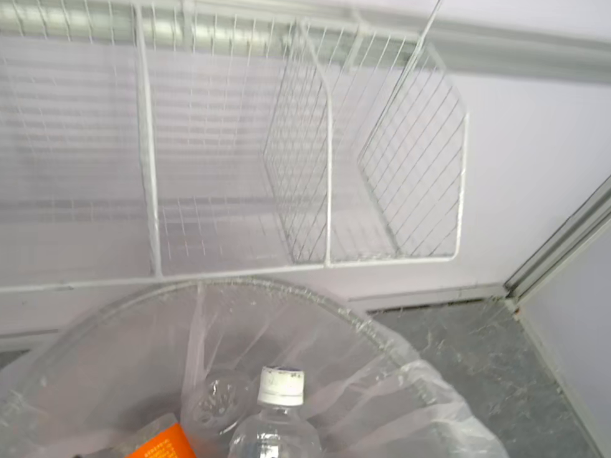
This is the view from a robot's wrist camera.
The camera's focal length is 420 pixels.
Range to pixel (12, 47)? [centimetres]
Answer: 29.0 centimetres.
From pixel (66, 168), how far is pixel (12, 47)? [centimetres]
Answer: 10.5 centimetres.
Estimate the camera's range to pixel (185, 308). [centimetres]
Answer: 29.0 centimetres.
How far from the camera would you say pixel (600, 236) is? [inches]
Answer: 26.6 inches.
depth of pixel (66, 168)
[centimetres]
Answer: 37.0 centimetres.
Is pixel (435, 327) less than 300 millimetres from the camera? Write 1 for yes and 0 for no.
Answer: 0
